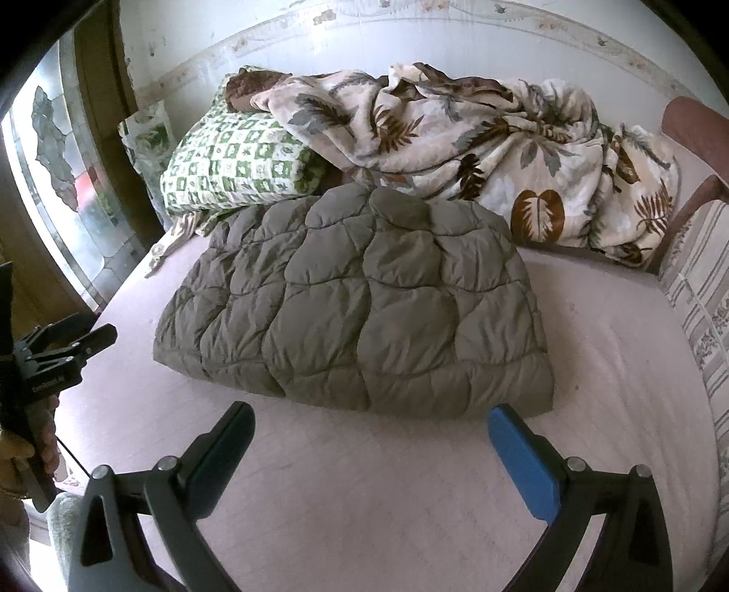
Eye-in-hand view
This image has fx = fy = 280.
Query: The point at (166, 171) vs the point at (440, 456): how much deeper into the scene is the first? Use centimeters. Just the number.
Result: 27.8
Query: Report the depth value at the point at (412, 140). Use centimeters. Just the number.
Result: 46.7
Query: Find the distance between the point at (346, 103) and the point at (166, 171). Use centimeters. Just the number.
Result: 53.1
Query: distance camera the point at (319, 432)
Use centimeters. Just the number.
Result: 30.3
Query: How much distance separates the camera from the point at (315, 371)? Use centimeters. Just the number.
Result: 26.3
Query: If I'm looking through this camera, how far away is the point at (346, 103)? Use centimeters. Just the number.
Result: 46.9
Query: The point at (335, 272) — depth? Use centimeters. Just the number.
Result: 29.9
